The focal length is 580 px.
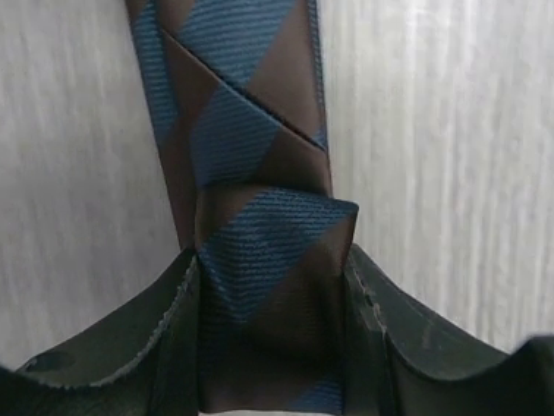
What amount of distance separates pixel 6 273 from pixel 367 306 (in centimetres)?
10.8

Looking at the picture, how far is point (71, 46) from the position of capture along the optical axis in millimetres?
139

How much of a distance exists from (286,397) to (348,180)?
5.7 centimetres

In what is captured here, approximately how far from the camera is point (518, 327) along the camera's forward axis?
17.0 centimetres

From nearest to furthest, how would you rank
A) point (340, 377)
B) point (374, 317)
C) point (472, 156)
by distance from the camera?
point (374, 317) < point (340, 377) < point (472, 156)

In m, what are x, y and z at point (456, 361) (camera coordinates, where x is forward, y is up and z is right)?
(0.072, -0.019, 0.022)

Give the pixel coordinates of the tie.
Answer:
[245,117]

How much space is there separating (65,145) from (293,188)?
0.198 ft

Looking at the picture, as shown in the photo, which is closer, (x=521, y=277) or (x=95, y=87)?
(x=95, y=87)

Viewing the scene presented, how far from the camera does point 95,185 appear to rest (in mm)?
151

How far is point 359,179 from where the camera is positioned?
15.2 cm

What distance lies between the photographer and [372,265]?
0.123 metres

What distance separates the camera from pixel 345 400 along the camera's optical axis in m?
0.125

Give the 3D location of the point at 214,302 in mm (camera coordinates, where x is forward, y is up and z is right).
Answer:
(128, -21, -14)

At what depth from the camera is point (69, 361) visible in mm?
74

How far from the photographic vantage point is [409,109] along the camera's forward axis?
0.146m

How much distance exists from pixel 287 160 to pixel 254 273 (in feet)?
0.091
